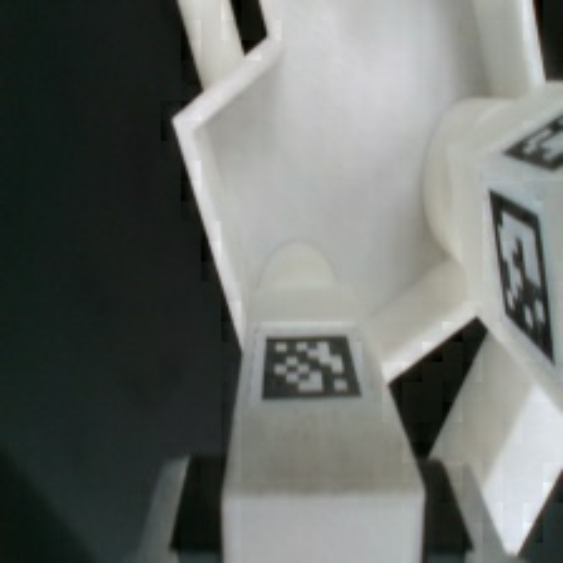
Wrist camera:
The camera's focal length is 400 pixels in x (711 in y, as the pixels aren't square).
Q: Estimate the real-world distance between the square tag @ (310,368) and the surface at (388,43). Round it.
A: 9 centimetres
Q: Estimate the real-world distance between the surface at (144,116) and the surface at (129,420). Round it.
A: 7 centimetres
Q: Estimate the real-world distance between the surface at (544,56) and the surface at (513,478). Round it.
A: 8 centimetres
